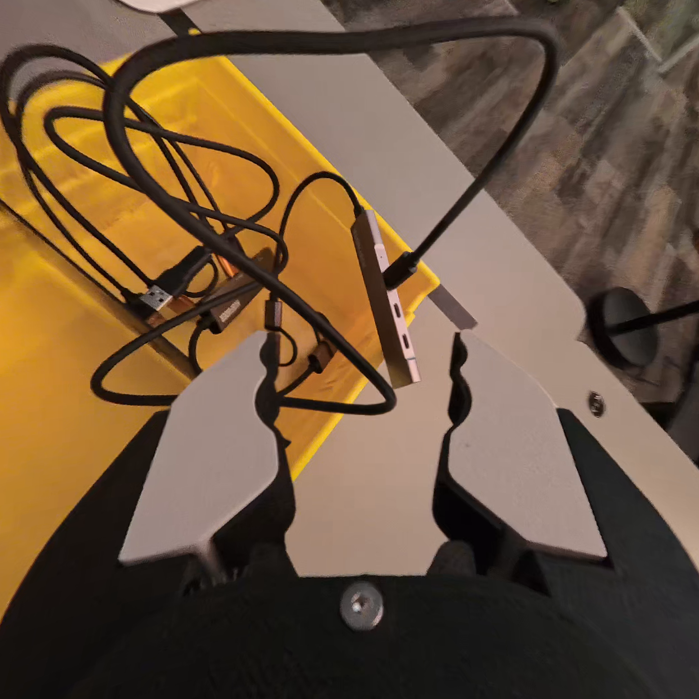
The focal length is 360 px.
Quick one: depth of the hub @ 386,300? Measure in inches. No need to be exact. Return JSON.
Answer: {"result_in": 8}
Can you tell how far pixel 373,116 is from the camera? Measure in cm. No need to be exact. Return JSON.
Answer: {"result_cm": 40}
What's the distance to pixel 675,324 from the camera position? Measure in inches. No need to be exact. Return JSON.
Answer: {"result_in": 72}
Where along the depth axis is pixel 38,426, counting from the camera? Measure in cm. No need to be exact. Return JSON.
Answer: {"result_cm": 23}
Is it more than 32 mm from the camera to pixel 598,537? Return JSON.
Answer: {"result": true}
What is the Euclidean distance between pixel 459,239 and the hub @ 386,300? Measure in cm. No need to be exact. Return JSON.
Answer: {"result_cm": 25}
